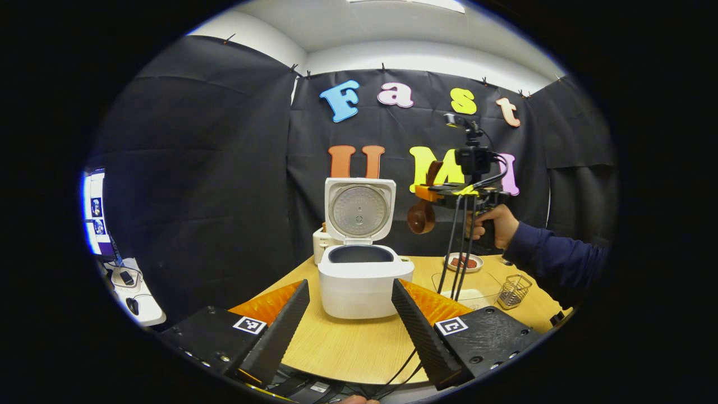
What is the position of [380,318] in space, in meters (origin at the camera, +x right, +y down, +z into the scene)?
(0.053, 0.344, 0.380)

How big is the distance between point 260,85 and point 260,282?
1360mm

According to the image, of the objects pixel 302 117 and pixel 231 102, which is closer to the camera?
pixel 231 102

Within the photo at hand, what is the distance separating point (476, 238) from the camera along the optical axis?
264 millimetres

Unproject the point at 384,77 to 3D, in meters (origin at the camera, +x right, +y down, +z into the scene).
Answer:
(0.175, -1.029, 0.960)

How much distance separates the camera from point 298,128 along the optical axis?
1.048 meters

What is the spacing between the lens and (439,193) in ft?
0.878

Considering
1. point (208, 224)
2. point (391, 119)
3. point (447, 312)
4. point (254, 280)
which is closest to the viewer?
point (447, 312)

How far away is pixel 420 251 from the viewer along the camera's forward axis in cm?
94.8

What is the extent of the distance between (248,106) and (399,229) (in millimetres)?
1189

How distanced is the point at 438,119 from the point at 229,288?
1.625 meters

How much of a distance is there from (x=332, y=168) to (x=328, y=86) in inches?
28.88

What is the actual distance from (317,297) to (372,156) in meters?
0.861

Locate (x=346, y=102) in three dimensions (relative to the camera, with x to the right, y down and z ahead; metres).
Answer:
(-0.091, -0.769, 1.017)

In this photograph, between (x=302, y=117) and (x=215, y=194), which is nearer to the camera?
(x=215, y=194)

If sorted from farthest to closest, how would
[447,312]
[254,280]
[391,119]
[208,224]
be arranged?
[391,119] → [254,280] → [208,224] → [447,312]

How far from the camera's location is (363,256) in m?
0.585

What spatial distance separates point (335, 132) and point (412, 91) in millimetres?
620

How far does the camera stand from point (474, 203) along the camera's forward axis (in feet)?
0.729

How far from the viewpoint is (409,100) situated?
0.947 m

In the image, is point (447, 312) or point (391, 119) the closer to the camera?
point (447, 312)

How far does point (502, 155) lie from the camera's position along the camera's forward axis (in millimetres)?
831

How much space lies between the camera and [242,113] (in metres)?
0.703
